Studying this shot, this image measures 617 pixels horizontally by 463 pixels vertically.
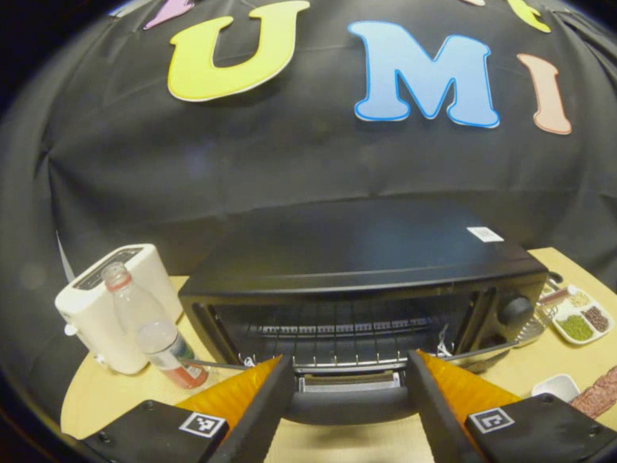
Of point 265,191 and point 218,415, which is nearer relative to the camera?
point 218,415

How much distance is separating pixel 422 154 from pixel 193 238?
0.555 metres

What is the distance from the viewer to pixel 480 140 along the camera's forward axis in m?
0.436

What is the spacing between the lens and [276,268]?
217 millimetres

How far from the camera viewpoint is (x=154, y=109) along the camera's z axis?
1.444ft

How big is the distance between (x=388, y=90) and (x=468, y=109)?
187 millimetres

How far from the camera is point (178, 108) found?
443 millimetres

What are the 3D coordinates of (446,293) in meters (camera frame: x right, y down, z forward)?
(0.106, 0.054, 0.169)

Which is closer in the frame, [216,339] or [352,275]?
[352,275]

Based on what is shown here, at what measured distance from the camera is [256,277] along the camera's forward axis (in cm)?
20.5

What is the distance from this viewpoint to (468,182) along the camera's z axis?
1.554 feet

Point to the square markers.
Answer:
(491,420)

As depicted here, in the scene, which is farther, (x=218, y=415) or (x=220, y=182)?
(x=220, y=182)

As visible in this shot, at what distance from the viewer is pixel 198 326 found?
21.3cm

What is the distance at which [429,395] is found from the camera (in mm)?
80

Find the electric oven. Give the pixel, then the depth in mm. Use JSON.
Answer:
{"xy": [359, 266], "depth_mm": 201}

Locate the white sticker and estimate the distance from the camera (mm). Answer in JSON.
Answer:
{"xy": [485, 233], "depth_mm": 234}

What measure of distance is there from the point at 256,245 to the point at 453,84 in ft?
1.785

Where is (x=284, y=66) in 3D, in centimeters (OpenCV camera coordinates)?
(-6.1, -37.4, 40.4)

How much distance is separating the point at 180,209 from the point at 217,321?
0.415 metres
